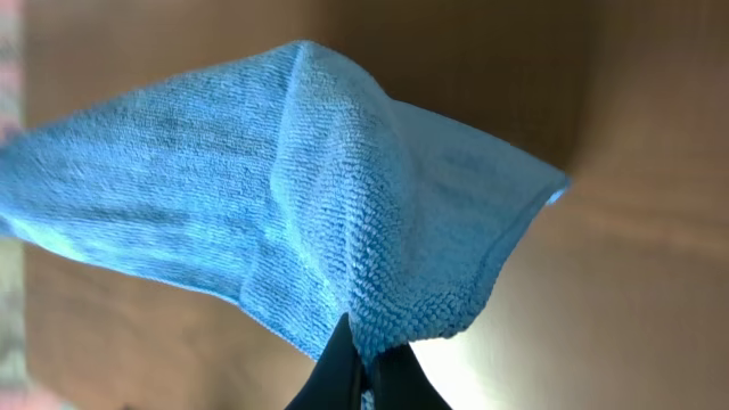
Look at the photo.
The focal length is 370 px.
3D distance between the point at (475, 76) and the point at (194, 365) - 0.513 m
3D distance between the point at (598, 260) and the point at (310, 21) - 0.354 m
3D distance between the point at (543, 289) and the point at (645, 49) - 0.194 m
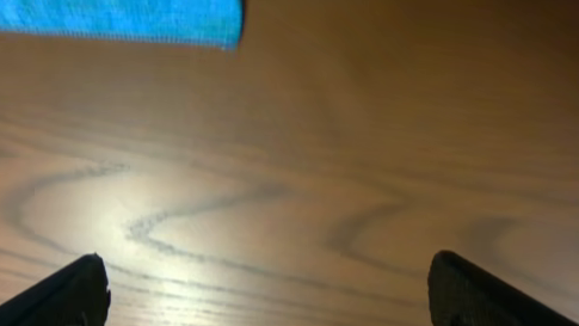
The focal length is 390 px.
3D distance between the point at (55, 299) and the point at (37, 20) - 0.235 m
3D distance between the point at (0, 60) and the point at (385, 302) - 0.314 m
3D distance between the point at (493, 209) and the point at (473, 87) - 0.085 m
